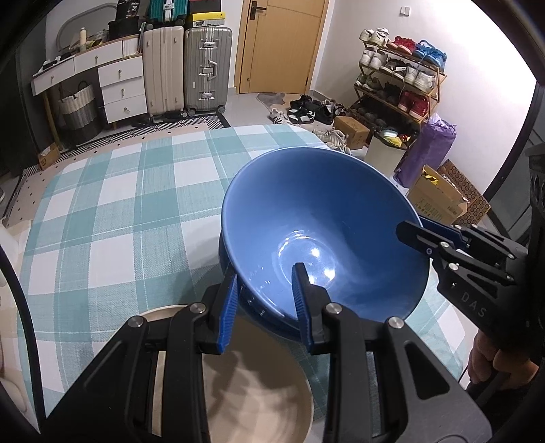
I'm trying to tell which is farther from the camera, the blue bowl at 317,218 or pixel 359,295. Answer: The blue bowl at 317,218.
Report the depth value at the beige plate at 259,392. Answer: 0.163 metres.
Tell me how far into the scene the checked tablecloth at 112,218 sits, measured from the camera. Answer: 0.294 metres.
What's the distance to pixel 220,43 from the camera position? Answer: 1.212 metres.
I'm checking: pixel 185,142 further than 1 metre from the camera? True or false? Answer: False.
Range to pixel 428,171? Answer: 1.020 metres.
